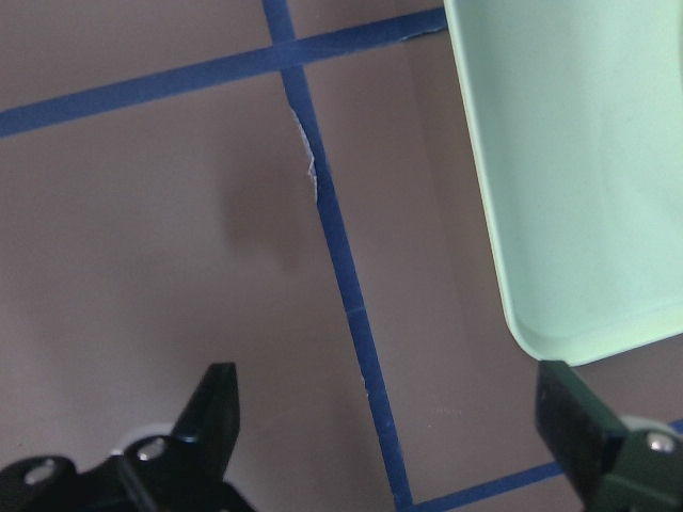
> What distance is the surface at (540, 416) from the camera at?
0.14 m.
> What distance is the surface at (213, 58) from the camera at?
0.21 m.
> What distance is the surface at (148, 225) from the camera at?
0.22 m.
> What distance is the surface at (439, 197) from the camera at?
0.23 m.
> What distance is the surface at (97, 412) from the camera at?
0.23 m.
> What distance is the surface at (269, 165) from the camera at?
0.22 m.
